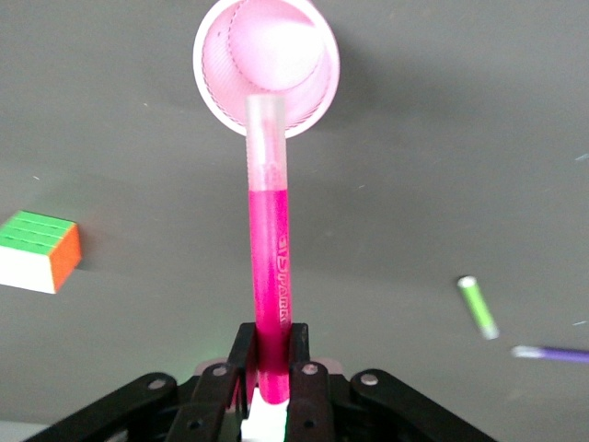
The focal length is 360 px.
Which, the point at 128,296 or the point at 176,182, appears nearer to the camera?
the point at 176,182

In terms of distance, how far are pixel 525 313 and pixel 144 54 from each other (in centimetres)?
55.8

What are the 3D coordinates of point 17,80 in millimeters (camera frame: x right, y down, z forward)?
(-252, -130, 318)

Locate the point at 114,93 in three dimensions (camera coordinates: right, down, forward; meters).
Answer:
(-0.167, -0.120, 0.324)

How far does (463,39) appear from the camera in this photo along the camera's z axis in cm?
29.2

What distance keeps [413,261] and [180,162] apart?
294 mm

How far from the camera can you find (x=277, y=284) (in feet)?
0.465

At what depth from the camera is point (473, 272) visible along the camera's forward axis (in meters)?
0.449

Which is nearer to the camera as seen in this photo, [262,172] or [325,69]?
[262,172]

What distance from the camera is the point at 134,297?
0.490 metres

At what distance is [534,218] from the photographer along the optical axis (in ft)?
1.309

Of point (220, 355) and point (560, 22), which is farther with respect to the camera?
point (220, 355)

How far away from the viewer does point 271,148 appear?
0.434 ft

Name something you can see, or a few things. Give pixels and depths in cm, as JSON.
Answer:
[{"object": "cube", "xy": [40, 250], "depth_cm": 37.0}]

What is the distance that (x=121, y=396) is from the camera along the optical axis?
0.104 meters

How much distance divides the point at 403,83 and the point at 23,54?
1.084 feet

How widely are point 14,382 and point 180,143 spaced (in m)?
0.597

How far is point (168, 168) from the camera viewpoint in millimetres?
369
